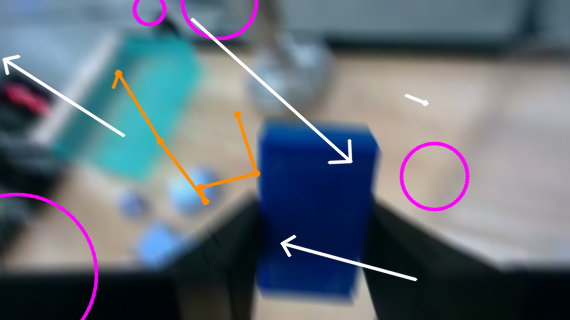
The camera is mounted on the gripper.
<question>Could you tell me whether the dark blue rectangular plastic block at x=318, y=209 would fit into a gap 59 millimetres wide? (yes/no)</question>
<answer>yes</answer>
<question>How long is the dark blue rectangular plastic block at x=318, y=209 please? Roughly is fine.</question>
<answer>about 58 millimetres</answer>
